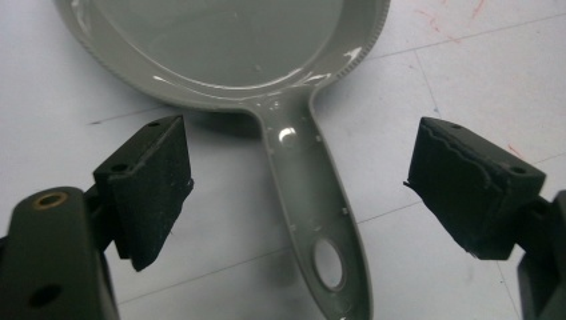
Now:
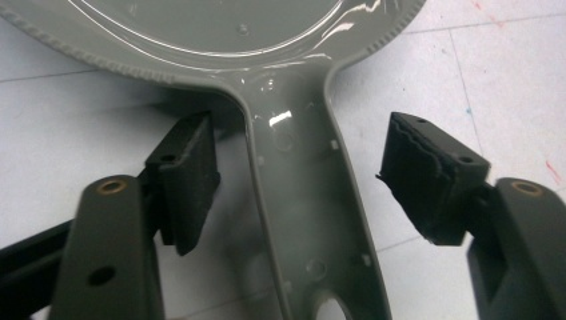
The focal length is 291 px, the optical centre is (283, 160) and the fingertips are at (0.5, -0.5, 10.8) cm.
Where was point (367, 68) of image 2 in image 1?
[350, 86]
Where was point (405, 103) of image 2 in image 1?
[382, 108]
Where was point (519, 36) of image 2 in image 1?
[475, 48]
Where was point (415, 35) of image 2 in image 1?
[387, 57]
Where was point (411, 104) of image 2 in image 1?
[387, 109]
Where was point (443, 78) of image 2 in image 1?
[412, 87]
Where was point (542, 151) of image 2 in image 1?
[504, 136]
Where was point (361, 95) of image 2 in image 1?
[347, 105]
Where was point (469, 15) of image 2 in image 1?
[430, 37]
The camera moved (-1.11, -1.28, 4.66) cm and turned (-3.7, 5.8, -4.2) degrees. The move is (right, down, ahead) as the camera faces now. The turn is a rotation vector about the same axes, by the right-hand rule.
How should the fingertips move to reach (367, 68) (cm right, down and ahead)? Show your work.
In image 1: (350, 86)
Lens distortion: small
Without the rotation = (350, 86) rotated by (3.7, -5.8, 4.2) degrees = (326, 71)
Shift in x = 326 - 367 = -41 px
Pixels from centre = 326 - 283 = 43 px
Depth = (focal length * move right - pixels from centre * move ahead) / shift = (291 * (-1.11) - 43 * 4.66) / (-41) = (-323.01 - 200.38) / (-41) = -523.39 / (-41) = 12.8 cm
Right of the camera = (x - centre x) * depth / focal length = (367 - 283) * 12.8 / 291 = 3.7 cm
Down from the camera = (y - centre y) * depth / focal length = (68 - 160) * 12.8 / 291 = -4.0 cm
Offset = (right, down, depth) - fingertips = (3.7, -4.0, 12.8) - (0.5, -0.5, 10.8) = (3.2, -3.5, 2.0) cm
Between the fingers? no
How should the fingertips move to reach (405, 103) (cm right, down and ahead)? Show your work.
In image 1: (382, 108)
Lens distortion: small
Without the rotation = (382, 108) rotated by (3.7, -5.8, 4.2) degrees = (355, 96)
Shift in x = 355 - 405 = -50 px
Pixels from centre = 355 - 283 = 72 px
Depth = (focal length * move right - pixels from centre * move ahead) / shift = (291 * (-1.11) - 72 * 4.66) / (-50) = (-323.01 - 335.52) / (-50) = -658.53 / (-50) = 13.2 cm
Right of the camera = (x - centre x) * depth / focal length = (405 - 283) * 13.2 / 291 = 5.5 cm
Down from the camera = (y - centre y) * depth / focal length = (103 - 160) * 13.2 / 291 = -2.6 cm
Offset = (right, down, depth) - fingertips = (5.5, -2.6, 13.2) - (0.5, -0.5, 10.8) = (5.0, -2.1, 2.4) cm
Between the fingers? no
